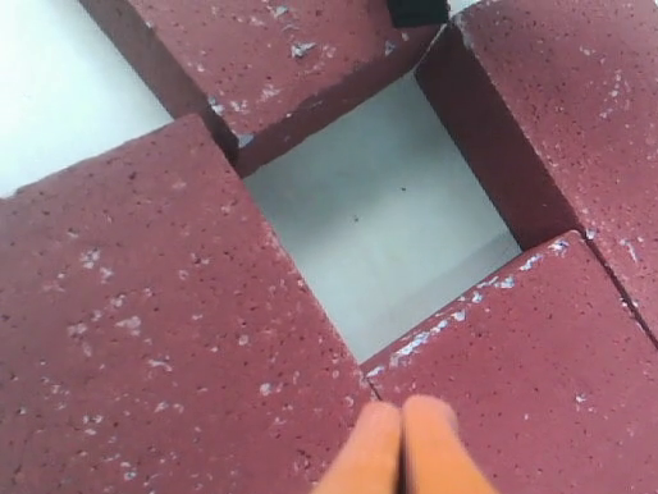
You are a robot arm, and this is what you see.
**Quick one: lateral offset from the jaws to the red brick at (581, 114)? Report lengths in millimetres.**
right: 83 mm

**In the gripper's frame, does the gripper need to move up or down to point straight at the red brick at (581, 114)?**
up

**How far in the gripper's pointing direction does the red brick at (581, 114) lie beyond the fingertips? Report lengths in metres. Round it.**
0.20 m

